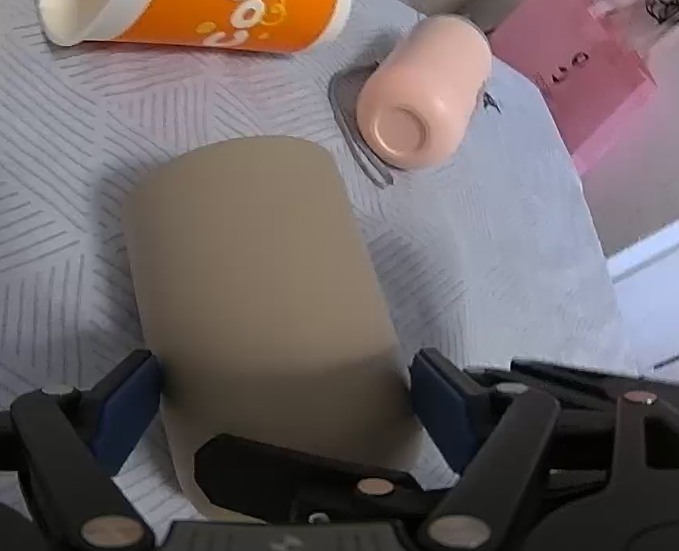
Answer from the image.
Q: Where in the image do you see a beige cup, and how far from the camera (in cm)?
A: (259, 273), 14.6 cm
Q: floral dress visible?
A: no
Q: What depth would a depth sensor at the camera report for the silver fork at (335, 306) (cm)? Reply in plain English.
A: There isn't a silver fork in this view.
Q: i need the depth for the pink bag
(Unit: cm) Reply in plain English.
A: That's 92.6 cm.
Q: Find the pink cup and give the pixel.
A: (426, 92)
